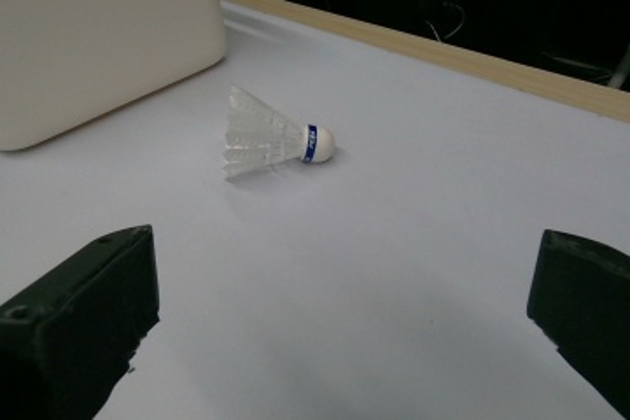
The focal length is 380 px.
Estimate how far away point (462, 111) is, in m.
0.308
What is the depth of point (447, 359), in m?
0.172
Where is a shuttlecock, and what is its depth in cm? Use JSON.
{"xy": [273, 142], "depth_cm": 26.0}
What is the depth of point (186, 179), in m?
0.277
